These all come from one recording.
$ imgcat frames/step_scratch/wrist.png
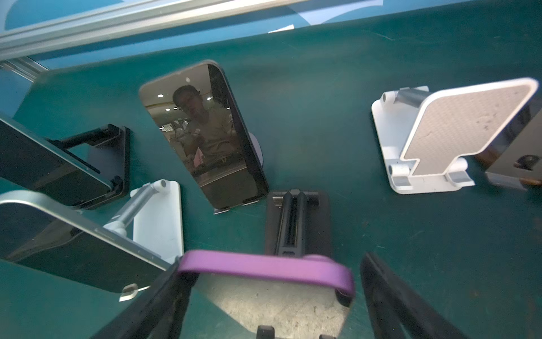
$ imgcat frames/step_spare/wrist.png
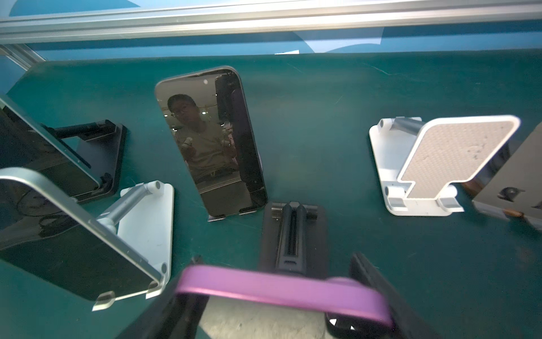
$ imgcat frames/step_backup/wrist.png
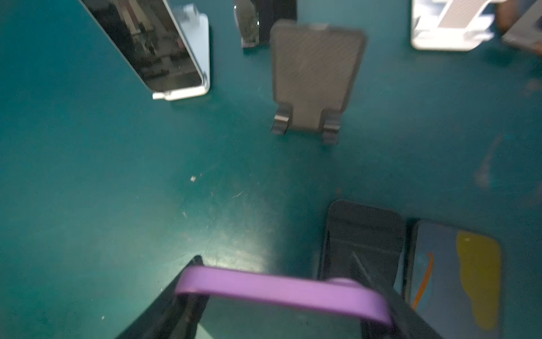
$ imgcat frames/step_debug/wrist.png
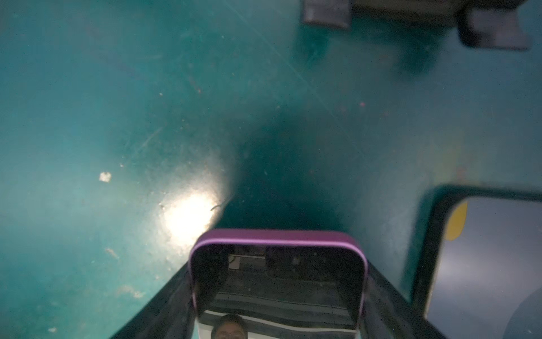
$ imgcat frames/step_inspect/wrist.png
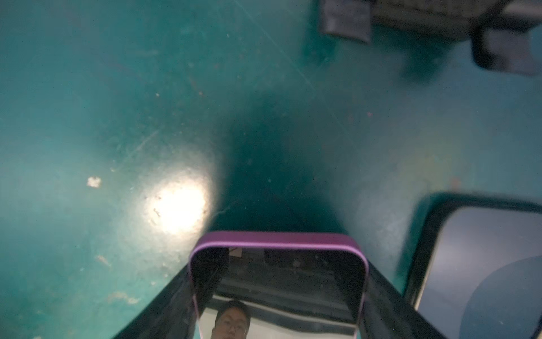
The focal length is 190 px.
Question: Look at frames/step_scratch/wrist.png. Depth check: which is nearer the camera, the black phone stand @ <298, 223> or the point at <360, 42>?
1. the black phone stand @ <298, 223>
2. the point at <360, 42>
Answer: 1. the black phone stand @ <298, 223>

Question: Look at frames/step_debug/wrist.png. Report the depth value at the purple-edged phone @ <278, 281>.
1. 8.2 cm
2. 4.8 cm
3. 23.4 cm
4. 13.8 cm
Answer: 1. 8.2 cm

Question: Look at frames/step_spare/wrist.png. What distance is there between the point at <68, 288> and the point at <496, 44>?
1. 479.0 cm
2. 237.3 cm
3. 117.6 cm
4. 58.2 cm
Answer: 4. 58.2 cm

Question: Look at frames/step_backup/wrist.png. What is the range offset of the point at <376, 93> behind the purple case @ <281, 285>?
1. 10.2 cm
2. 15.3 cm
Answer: 2. 15.3 cm

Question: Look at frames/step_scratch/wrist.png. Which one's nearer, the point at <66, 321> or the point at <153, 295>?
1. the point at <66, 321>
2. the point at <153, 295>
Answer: 2. the point at <153, 295>

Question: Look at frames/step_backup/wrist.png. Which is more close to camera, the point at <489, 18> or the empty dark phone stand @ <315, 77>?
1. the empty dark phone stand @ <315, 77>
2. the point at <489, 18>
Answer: 1. the empty dark phone stand @ <315, 77>

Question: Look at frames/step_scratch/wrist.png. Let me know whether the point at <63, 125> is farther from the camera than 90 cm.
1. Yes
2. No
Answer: 2. No

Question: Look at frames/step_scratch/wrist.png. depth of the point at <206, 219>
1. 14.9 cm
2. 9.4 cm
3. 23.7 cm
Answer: 3. 23.7 cm

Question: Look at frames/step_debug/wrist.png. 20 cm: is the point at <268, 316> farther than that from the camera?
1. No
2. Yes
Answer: 1. No

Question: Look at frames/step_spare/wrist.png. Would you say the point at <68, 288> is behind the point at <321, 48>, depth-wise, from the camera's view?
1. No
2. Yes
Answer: 1. No

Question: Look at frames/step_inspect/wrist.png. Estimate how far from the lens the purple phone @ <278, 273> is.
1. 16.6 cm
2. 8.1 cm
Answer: 2. 8.1 cm

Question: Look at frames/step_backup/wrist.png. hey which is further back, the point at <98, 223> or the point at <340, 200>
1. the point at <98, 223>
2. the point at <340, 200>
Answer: 1. the point at <98, 223>

